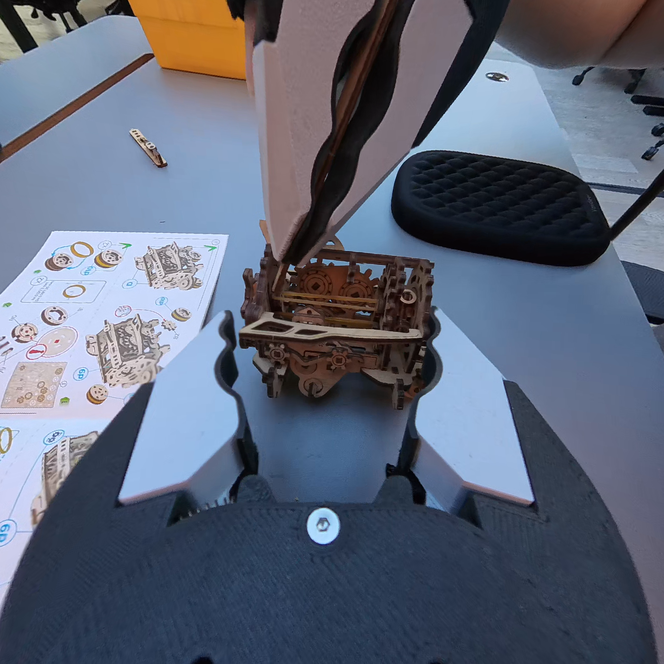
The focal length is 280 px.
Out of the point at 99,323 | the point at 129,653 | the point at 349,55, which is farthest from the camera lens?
the point at 99,323

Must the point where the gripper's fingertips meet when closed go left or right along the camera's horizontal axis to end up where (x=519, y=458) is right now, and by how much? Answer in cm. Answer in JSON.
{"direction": "right", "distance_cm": 4.4}

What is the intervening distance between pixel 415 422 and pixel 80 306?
23.0cm

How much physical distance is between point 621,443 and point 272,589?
0.213 metres

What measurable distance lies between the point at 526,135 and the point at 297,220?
0.401 metres

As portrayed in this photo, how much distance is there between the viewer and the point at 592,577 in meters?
0.047

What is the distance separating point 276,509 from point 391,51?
13.1cm

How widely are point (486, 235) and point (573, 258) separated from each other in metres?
0.074

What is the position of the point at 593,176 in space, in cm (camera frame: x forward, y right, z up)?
(163.2, 153.3, 91.3)

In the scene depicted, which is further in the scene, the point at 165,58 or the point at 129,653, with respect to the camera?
the point at 165,58

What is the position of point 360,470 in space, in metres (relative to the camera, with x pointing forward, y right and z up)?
(0.149, 0.015, -0.074)

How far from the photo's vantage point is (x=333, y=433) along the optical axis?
158mm

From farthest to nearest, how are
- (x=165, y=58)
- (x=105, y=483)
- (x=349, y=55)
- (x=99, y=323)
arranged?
(x=165, y=58)
(x=99, y=323)
(x=349, y=55)
(x=105, y=483)

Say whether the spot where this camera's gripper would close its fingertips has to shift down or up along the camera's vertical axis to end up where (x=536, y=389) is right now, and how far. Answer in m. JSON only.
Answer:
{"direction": "down", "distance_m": 0.051}

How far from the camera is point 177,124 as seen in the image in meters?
0.324

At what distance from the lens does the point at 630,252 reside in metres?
1.310

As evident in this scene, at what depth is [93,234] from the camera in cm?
22.9

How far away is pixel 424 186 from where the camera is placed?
9.87 inches

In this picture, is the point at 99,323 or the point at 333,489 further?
the point at 99,323

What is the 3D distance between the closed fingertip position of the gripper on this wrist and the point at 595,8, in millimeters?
291

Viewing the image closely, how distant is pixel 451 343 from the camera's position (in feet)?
0.338

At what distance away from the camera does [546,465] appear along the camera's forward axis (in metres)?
0.063

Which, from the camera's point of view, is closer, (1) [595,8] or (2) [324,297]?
(2) [324,297]

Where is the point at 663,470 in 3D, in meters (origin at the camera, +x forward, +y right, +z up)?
(0.154, 0.183, -0.077)

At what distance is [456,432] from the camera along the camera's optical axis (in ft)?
0.232

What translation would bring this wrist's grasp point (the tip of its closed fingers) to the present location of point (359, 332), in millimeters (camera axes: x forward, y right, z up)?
(-38, 12, -15)

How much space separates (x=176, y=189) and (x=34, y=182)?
13.0 cm
